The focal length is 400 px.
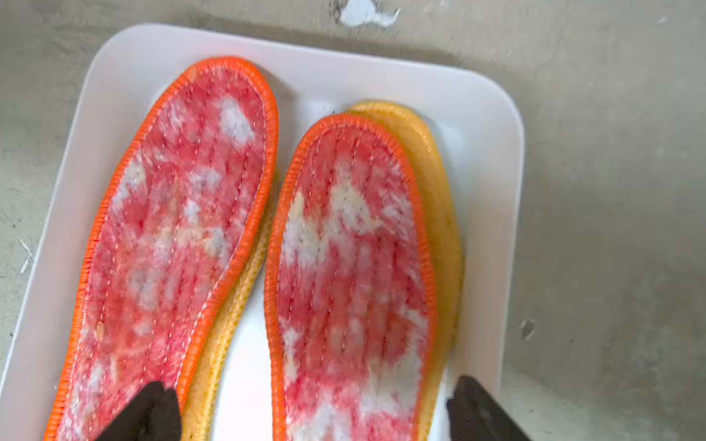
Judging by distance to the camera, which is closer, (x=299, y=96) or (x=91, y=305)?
(x=91, y=305)

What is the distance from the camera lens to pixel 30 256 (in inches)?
7.64

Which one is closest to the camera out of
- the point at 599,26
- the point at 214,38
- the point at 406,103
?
the point at 214,38

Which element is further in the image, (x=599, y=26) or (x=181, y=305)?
(x=599, y=26)

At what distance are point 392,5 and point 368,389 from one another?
6.96 inches

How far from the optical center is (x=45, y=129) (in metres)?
0.198

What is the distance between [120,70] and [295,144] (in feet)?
0.285

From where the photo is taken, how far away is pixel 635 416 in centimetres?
20.1

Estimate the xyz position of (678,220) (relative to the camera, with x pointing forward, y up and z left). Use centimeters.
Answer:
(20.9, 0.2, -15.0)

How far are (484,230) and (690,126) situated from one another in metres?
0.121

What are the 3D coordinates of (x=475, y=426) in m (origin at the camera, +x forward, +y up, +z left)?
(0.089, -0.038, -0.024)

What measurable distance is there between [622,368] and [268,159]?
0.591 feet

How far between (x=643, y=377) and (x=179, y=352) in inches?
8.03

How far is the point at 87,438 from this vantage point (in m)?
0.169

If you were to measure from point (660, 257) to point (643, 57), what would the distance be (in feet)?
0.304

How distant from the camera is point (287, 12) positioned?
209 mm

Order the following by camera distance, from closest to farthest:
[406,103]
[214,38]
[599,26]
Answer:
[214,38] → [406,103] → [599,26]

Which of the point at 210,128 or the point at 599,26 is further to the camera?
the point at 599,26

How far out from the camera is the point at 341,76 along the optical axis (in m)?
0.181

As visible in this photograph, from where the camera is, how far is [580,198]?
8.18 inches

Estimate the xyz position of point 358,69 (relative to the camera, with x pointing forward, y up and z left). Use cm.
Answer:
(17.4, 6.3, -0.2)

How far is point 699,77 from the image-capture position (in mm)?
215

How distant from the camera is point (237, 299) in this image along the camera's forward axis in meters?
0.180
